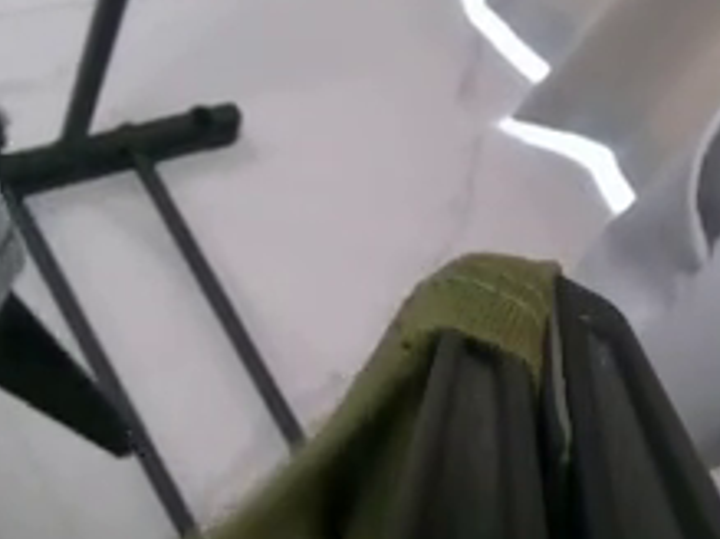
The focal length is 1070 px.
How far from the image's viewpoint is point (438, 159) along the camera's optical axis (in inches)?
52.72

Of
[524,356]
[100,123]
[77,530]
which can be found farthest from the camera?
[100,123]

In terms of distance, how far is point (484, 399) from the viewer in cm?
12.1

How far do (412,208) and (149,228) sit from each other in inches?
12.74

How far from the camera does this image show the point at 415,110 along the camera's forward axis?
1364 millimetres

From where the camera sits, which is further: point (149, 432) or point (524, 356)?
point (149, 432)

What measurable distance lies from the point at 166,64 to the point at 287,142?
0.530 ft

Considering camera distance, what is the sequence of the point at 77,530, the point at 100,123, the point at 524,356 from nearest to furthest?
the point at 524,356 < the point at 77,530 < the point at 100,123

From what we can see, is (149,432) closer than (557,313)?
No

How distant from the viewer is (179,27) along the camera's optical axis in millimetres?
1281

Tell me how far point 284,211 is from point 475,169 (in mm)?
278

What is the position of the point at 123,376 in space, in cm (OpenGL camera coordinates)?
(-22.6, -10.4, -104.3)

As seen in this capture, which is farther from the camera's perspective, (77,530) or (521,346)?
(77,530)

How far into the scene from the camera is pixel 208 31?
4.248 feet

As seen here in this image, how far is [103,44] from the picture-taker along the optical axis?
96.4 cm

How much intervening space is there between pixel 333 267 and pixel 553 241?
31.2 cm

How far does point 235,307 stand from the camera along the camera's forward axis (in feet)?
3.70

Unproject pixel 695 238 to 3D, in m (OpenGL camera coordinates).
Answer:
(0.106, 0.010, -0.330)

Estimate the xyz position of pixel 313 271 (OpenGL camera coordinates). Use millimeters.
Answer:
(-48, -3, -1191)

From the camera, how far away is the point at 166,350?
1.07 metres

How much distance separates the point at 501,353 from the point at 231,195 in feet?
3.56

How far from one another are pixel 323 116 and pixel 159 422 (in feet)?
1.48

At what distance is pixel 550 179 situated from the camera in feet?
4.59
